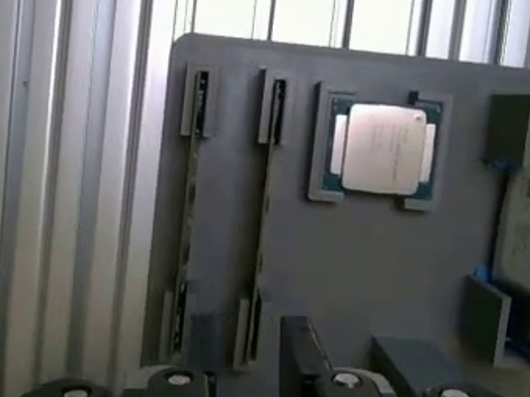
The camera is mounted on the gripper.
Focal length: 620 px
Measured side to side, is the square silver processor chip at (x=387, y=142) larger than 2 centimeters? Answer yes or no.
yes
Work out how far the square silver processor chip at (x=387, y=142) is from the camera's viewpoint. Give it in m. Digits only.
0.293
